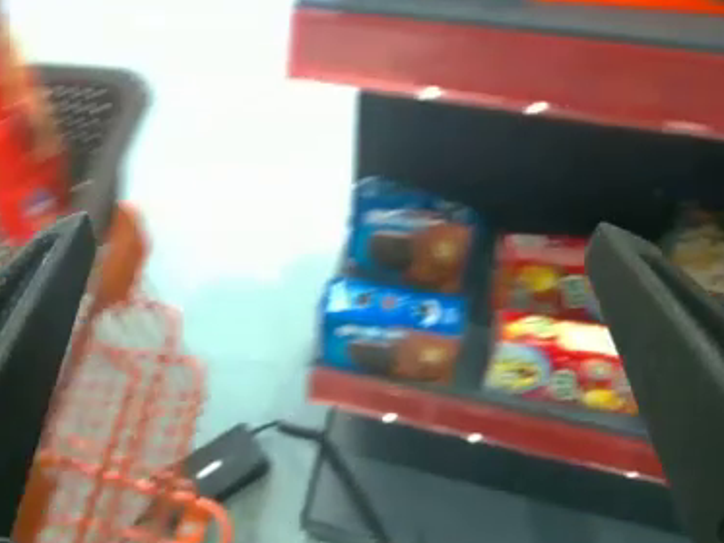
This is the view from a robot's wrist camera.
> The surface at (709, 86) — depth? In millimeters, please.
approx. 330 millimeters
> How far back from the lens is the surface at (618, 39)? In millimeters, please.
approx. 327 millimeters
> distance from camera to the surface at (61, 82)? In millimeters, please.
approx. 374 millimeters
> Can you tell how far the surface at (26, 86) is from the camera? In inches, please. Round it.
approx. 13 inches
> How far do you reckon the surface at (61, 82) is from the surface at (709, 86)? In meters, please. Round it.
approx. 0.36 meters
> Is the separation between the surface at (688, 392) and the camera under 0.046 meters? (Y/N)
N
